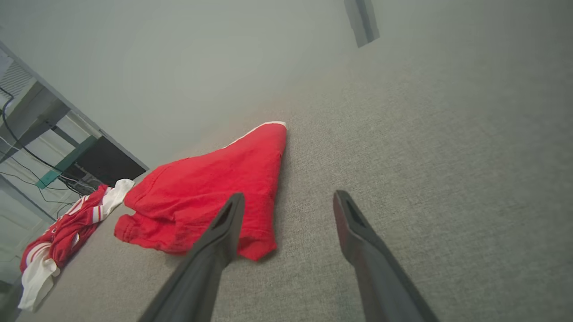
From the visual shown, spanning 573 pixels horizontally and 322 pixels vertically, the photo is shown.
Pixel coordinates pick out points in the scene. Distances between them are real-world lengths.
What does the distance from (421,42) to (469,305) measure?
30.7cm

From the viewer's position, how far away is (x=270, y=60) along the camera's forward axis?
68.3 cm

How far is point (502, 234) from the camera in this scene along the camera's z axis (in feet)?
0.381

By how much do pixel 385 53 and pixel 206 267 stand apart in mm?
361

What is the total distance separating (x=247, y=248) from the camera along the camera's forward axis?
0.574 ft

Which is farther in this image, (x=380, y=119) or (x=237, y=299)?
(x=380, y=119)

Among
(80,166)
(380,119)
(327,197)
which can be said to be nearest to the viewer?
(327,197)

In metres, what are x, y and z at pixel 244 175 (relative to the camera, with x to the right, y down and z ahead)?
(-0.040, -0.003, 0.209)

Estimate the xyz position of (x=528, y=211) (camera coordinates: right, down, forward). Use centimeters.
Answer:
(13.3, 1.8, 11.6)

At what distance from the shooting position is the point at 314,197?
0.626ft

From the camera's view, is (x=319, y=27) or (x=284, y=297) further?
(x=319, y=27)

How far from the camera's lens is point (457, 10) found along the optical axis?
0.971 ft

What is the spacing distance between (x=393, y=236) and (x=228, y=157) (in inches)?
6.51

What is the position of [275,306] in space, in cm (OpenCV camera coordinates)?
(-0.8, 9.0, 15.6)

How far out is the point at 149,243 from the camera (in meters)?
0.197

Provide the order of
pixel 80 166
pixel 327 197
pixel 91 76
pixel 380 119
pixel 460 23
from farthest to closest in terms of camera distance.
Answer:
pixel 80 166
pixel 91 76
pixel 460 23
pixel 380 119
pixel 327 197

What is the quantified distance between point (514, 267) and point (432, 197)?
0.176 feet

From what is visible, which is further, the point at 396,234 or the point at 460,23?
the point at 460,23

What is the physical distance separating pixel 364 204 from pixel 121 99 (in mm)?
915

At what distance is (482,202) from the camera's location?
13.0 cm

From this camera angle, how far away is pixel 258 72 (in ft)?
2.316

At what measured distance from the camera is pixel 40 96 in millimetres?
795

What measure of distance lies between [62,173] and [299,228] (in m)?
1.590
